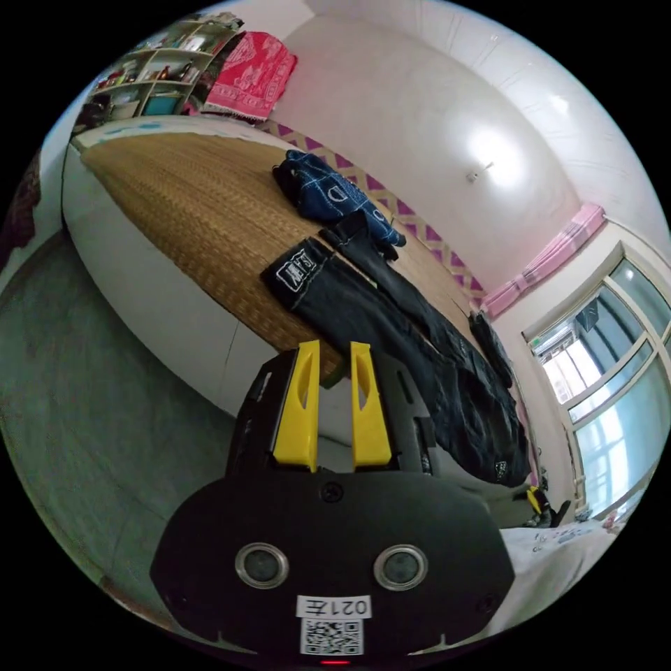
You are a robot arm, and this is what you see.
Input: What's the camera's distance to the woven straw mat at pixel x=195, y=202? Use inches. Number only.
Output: 8.2
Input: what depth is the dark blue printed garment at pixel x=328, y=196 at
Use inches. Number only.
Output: 15.8
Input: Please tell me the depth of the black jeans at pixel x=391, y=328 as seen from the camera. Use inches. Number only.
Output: 12.3
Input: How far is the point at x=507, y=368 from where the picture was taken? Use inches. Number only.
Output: 32.2
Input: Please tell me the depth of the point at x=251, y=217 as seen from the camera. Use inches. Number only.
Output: 10.6
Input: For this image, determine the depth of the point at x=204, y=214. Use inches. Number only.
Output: 8.0
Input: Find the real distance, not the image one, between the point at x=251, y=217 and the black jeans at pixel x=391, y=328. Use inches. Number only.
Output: 11.8
